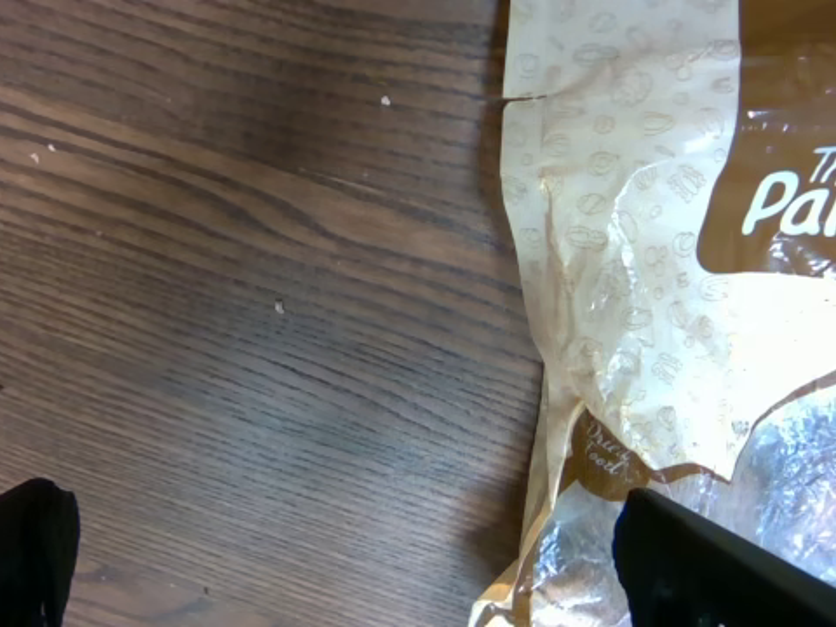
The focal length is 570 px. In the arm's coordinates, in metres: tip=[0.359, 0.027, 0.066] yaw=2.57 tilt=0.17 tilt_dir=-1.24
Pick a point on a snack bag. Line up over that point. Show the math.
Snack bag: pixel (699, 157)
Spot straight below the gripper: (371, 346)
Gap right in the image ≈ 0.066 m
Gap up in the image ≈ 0.056 m
Image right, in the arm's axes = (cos(yaw), sin(yaw)) = (cos(2.57), sin(2.57)) = (-0.841, 0.541)
Image up, in the arm's axes = (-sin(yaw), cos(yaw)) = (-0.541, -0.841)
Move = gap right × image right + gap up × image up = 0.066 × (-0.841, 0.541) + 0.056 × (-0.541, -0.841) = (-0.086, -0.011) m
New position = tip + move = (0.359, 0.027) + (-0.086, -0.011) = (0.273, 0.016) m
Distance to move = √((-0.086)² + (-0.011)²) = 0.087 m
Lined up to begin with (within 0.02 m)? 0.087 ≥ 0.02, so no
